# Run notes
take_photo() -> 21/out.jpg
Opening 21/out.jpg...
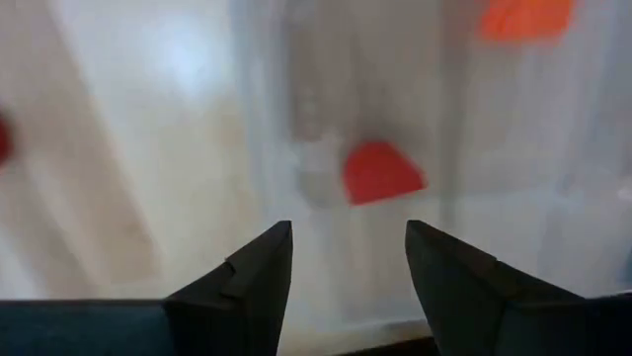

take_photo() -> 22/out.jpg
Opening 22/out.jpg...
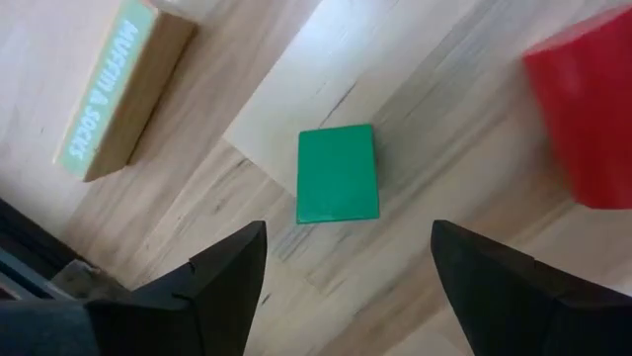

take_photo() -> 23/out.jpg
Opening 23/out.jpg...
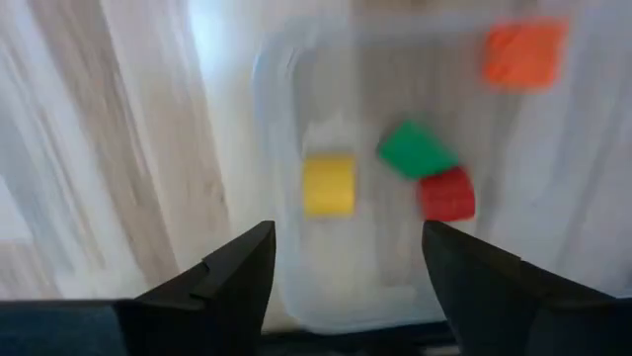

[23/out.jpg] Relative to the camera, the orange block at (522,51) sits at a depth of 15.8 cm.
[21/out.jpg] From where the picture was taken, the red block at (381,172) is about 18.9 cm away.
